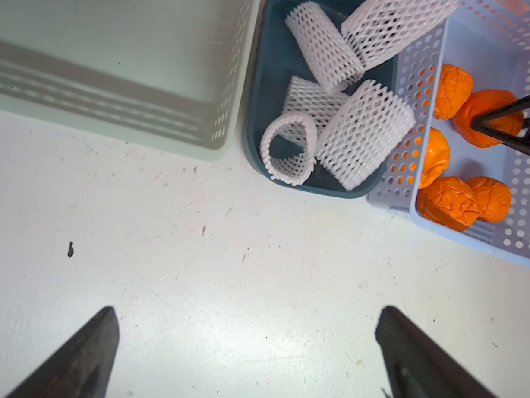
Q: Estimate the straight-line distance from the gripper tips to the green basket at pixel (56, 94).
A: Close to 29.2 cm.
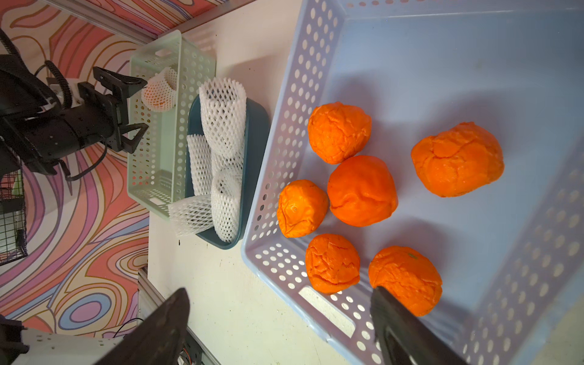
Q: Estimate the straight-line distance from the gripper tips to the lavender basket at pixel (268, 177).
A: Close to 18.4 cm.
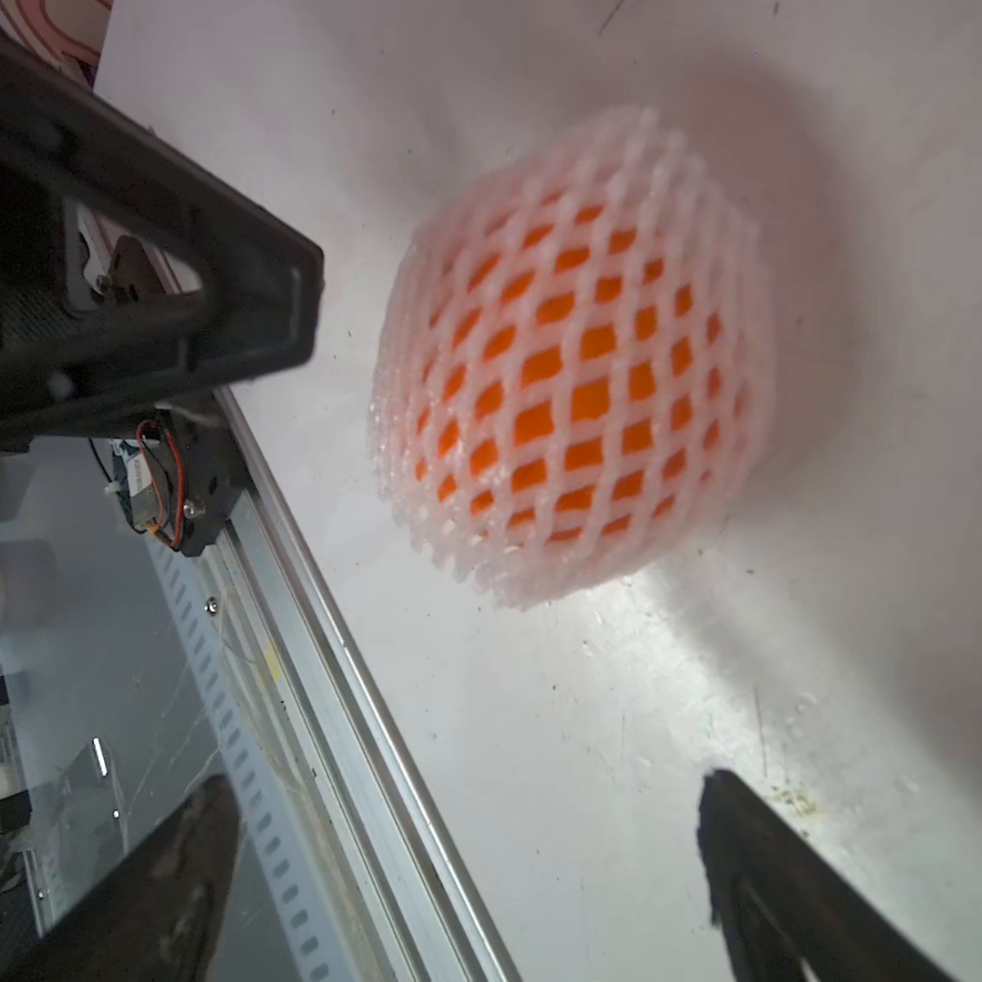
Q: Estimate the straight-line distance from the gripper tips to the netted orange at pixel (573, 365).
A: Close to 7.3 cm.
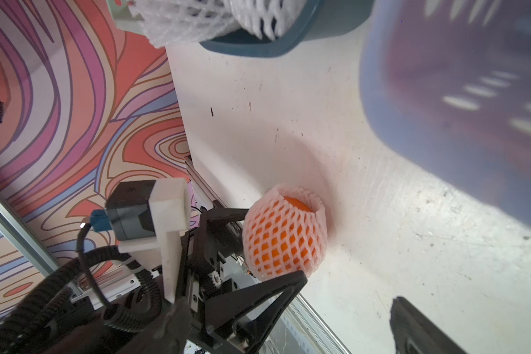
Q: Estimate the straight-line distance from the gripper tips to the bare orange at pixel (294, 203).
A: Close to 11.7 cm.
